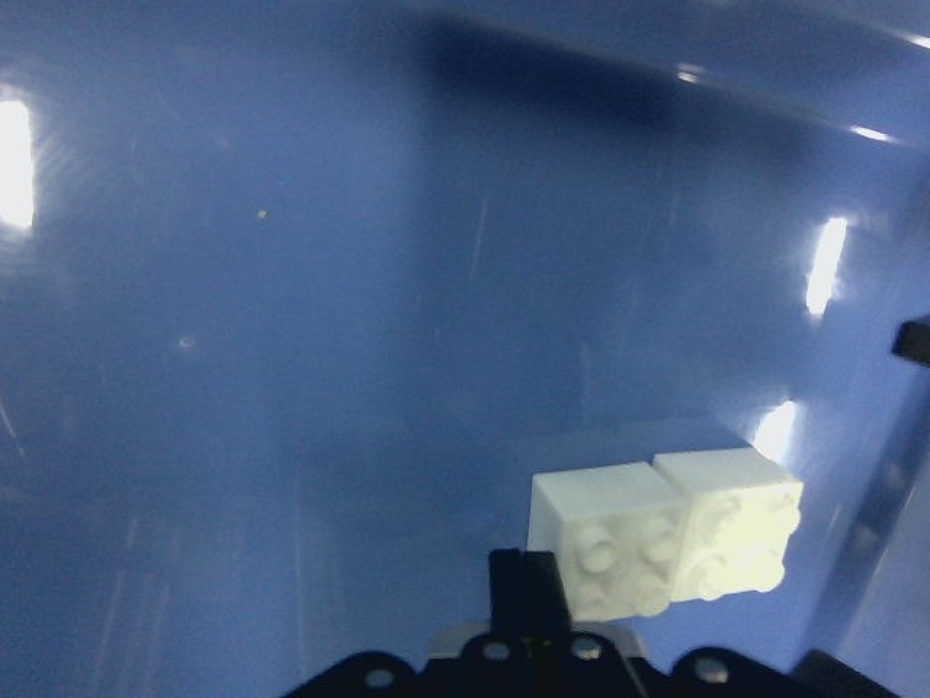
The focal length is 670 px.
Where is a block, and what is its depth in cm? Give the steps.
Pixel: (612, 519)
Opposite edges: (600, 468), (617, 617)
Size in pixels = √((617 - 600)² + (617 - 468)²) = 150 px
Real size ≈ 3.5 cm
Distance = focal length · real size / size in pixels = 670 · 3.5 / 150 = 15.6 cm
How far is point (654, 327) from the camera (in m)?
0.165
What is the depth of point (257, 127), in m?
0.125
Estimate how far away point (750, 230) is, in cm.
16.2
